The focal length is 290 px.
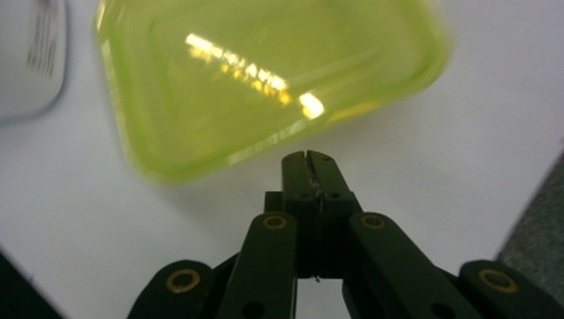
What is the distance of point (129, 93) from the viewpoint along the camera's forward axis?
0.616 feet

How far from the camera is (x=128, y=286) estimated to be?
172 mm

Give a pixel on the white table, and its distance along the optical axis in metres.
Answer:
[464,100], 0.167 metres

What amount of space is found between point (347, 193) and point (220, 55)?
0.14 meters

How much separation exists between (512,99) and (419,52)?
0.191 ft

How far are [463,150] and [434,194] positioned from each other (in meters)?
0.03

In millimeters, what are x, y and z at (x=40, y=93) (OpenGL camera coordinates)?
(-163, 44, -194)

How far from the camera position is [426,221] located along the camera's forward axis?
15.9 cm

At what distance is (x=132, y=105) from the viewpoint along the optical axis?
0.611 ft

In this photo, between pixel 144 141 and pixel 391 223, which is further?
pixel 144 141

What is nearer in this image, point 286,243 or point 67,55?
point 286,243

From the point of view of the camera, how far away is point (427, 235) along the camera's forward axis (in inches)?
6.22

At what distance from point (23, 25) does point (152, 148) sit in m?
0.14

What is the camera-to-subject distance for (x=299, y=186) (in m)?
0.09

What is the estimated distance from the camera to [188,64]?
0.615ft

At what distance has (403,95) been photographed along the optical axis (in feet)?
0.56

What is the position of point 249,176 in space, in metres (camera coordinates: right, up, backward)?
(-0.019, -0.010, -0.173)

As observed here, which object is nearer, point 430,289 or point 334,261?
point 430,289
